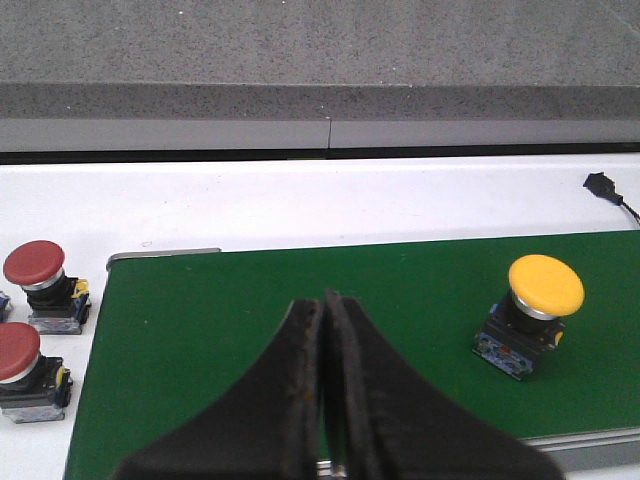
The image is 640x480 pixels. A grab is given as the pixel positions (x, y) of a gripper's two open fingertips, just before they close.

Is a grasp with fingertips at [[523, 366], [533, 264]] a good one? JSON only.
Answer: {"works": true}

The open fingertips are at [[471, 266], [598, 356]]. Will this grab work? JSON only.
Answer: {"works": true}

